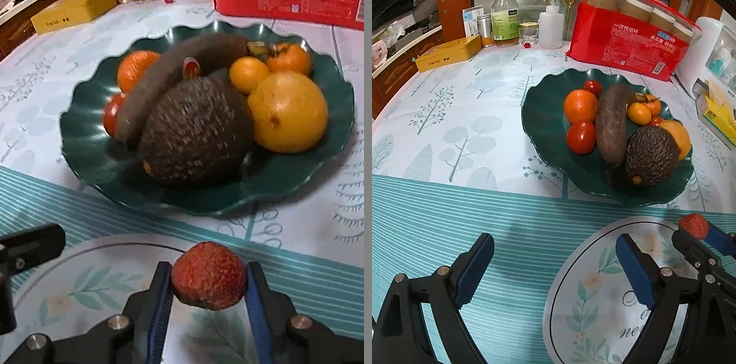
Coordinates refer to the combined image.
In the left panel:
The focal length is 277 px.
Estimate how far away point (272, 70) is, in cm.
21.3
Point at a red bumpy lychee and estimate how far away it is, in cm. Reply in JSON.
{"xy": [209, 276], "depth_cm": 10.3}
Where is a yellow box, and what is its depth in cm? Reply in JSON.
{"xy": [71, 10], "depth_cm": 40.5}
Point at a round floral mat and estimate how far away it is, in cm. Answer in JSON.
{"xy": [98, 284], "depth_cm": 15.3}
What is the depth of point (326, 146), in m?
0.16
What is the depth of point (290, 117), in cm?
14.9
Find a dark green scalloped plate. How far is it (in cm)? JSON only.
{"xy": [98, 175], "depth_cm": 17.2}
